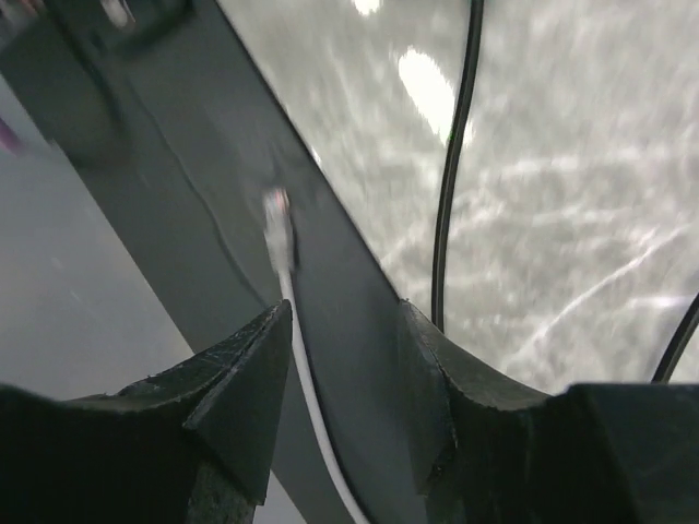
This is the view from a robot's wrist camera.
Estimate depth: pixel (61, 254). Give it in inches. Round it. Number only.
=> 10
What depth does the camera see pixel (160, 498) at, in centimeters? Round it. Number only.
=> 6
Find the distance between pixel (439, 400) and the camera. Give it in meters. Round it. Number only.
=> 0.07
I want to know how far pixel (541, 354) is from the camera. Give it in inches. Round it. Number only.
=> 9
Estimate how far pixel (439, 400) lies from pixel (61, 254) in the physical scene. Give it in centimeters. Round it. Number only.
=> 26
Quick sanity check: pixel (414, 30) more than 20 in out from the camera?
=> no
